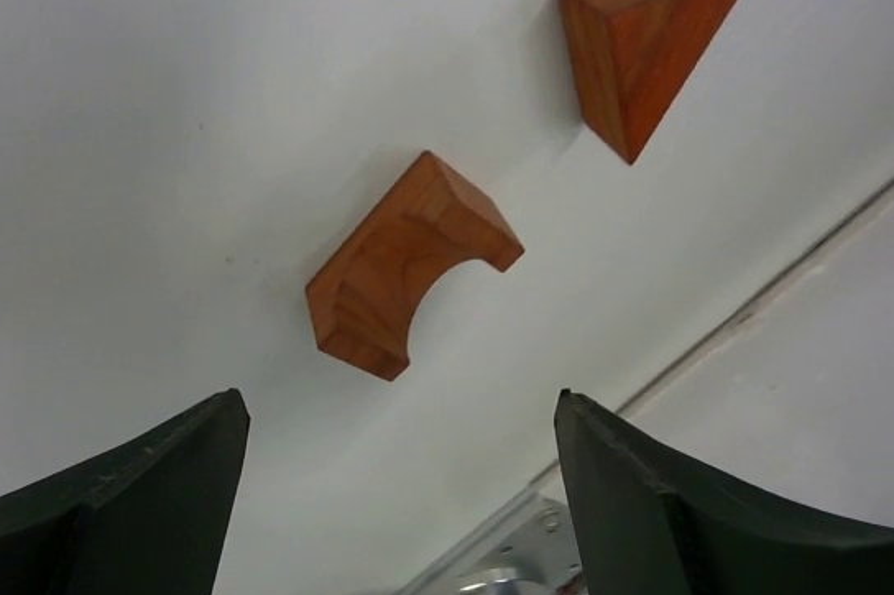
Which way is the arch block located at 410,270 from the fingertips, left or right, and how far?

2 millimetres to the right

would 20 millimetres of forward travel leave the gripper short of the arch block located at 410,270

yes

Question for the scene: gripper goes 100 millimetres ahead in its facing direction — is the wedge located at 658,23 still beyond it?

no

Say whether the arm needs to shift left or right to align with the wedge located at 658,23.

right

